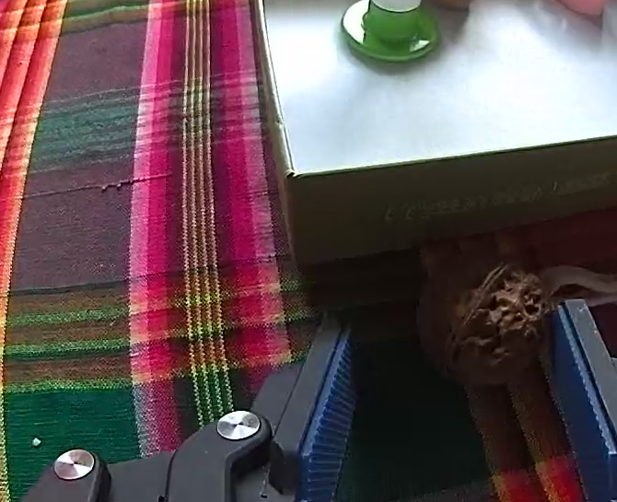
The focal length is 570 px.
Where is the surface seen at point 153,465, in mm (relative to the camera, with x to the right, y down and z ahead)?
(-26, 34, 85)

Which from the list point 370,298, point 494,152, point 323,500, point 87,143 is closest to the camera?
point 323,500

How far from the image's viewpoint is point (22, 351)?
133 millimetres

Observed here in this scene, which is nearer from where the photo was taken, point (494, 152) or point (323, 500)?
point (323, 500)

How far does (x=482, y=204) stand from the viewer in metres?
0.13

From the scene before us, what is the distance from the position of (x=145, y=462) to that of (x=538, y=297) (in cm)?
8.3

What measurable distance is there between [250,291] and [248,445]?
0.06 metres

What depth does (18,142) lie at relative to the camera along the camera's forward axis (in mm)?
165

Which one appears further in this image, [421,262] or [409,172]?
[421,262]

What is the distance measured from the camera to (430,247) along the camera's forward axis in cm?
14.2

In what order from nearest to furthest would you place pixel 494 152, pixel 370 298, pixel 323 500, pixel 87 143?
pixel 323 500
pixel 494 152
pixel 370 298
pixel 87 143

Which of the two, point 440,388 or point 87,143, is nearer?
point 440,388

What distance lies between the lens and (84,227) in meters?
0.15

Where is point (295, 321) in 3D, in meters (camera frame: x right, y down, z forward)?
(-0.004, 0.017, 0.136)

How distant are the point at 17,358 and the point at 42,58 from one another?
0.362 feet

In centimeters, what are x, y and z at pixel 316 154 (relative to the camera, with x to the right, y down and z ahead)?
(0.2, -2.7, 15.7)

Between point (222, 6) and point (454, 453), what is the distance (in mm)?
166

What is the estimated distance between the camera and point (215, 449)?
8.2 cm

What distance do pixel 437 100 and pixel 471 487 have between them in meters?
0.11

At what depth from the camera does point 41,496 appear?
72 millimetres

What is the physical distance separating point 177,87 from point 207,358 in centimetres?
8.9

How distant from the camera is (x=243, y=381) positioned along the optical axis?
129 millimetres

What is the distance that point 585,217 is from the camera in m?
0.14
